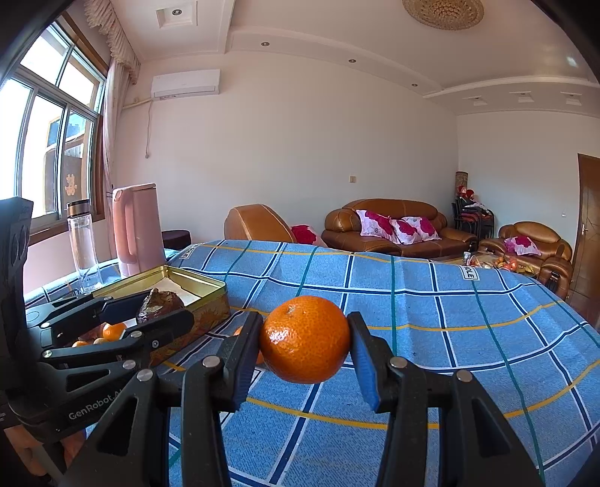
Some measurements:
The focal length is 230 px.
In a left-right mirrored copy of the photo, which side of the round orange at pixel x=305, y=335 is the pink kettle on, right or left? right
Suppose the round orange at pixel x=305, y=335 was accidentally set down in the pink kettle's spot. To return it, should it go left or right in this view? right
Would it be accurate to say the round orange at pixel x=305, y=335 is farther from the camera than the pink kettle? no
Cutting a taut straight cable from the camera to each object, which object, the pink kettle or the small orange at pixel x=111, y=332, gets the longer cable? the pink kettle
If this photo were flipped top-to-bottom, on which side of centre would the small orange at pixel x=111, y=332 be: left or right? left
